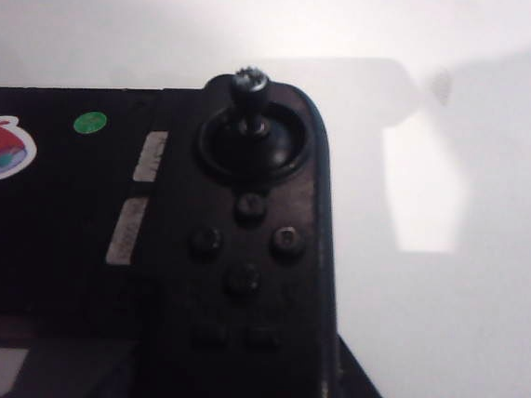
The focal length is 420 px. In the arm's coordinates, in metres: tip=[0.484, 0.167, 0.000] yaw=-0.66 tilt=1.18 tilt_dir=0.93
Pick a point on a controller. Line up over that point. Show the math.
Controller: at (165, 221)
Where the gripper would land: (242, 338)
Error right in the image ≈ -0.016 m
Error up in the image ≈ 0.021 m
Image right, in the arm's axes = (cos(yaw), sin(yaw)) = (cos(-0.66), sin(-0.66)) = (0.790, -0.613)
Image up, in the arm's axes = (-sin(yaw), cos(yaw)) = (0.613, 0.790)
Move = error right × image right + error up × image up = -0.016 × (0.790, -0.613) + 0.021 × (0.613, 0.790) = (0.000, 0.026) m
Target = tip + move = (0.484, 0.167) + (0.000, 0.026) = (0.484, 0.193) m
Distance to move = √(0.000² + 0.026²) = 0.026 m
Already lined up (within 0.02 m)? 0.026 ≥ 0.02, so no
